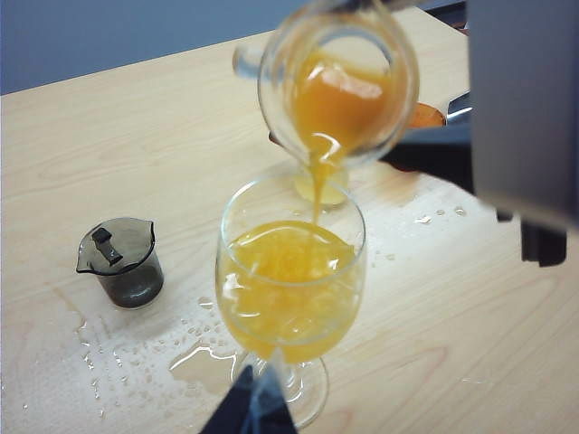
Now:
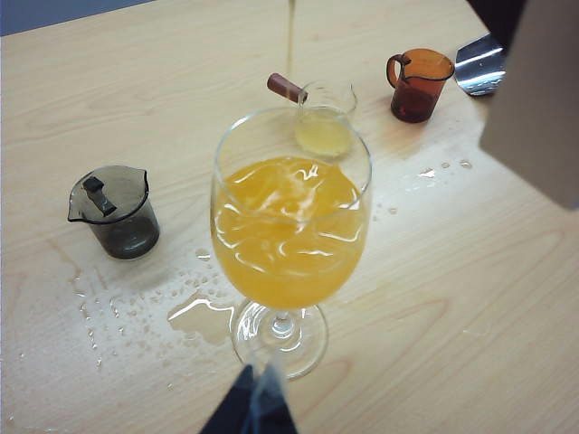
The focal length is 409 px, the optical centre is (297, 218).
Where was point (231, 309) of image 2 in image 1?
[232, 358]
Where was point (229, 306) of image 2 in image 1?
[230, 354]
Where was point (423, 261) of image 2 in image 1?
[422, 308]
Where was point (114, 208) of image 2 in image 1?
[120, 257]
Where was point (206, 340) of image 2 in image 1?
[208, 390]
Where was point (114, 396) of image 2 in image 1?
out of view
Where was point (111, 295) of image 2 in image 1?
[115, 344]
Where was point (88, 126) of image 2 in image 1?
[97, 176]
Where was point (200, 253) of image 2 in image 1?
[202, 301]
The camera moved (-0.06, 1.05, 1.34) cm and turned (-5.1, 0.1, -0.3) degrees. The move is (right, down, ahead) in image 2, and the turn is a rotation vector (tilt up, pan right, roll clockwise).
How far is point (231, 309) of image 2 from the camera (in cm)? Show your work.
Match in image 1: (232, 358)
Lens distortion: small
Without the rotation = (232, 358) rotated by (5.1, -0.1, 0.3) degrees = (232, 318)
Parallax in y = 318 - 309 = 9 px, too small to triangulate
Depth by eye ≈ 33.8 cm
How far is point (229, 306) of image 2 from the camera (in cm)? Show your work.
Match in image 1: (230, 354)
Lens distortion: small
Without the rotation = (230, 354) rotated by (5.1, -0.1, 0.3) degrees = (230, 314)
Parallax in y = 314 - 306 = 8 px, too small to triangulate
Depth by eye ≈ 34.0 cm
